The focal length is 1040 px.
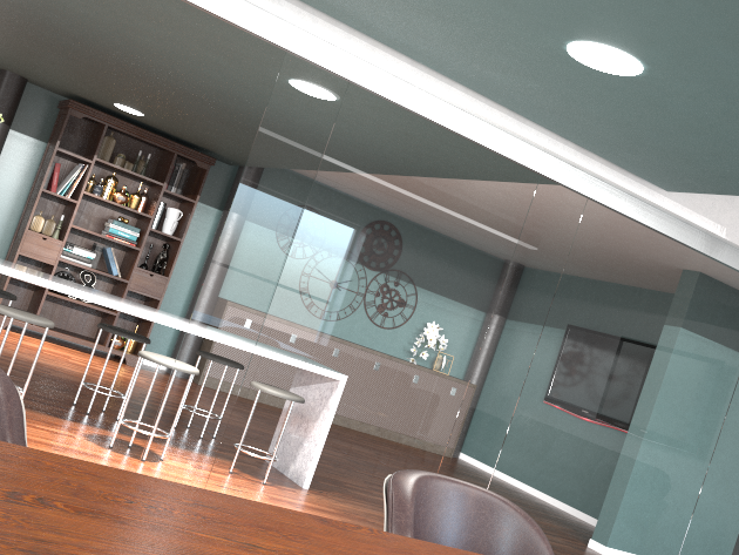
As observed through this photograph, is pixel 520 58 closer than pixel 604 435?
Yes

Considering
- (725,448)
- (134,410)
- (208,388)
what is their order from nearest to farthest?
(208,388), (725,448), (134,410)

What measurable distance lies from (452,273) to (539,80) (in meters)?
0.98

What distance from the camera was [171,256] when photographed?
9.42 metres

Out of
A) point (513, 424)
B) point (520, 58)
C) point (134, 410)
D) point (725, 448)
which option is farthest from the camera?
point (134, 410)

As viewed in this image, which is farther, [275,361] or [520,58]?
[275,361]

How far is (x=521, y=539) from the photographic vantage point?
6.92 feet

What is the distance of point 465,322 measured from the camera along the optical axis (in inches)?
174

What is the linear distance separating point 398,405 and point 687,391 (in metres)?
1.62

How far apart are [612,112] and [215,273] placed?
1.58 m

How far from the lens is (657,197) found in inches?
185

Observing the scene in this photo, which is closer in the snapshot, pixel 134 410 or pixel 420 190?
pixel 420 190

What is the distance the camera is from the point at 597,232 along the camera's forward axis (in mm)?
4676

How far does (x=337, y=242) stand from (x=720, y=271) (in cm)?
208

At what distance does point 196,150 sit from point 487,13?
6.36 m

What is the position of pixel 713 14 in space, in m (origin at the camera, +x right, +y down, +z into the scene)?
(0.87, -0.66, 2.61)

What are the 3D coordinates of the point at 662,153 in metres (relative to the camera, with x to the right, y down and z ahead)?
(1.15, -0.49, 4.06)

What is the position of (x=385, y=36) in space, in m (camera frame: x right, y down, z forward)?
(0.06, -0.88, 3.85)

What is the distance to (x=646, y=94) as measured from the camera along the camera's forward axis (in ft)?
11.2

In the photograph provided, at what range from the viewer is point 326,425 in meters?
4.17

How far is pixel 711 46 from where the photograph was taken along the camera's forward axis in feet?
9.24

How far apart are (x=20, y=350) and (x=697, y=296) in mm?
5062

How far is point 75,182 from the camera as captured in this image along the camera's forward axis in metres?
8.95
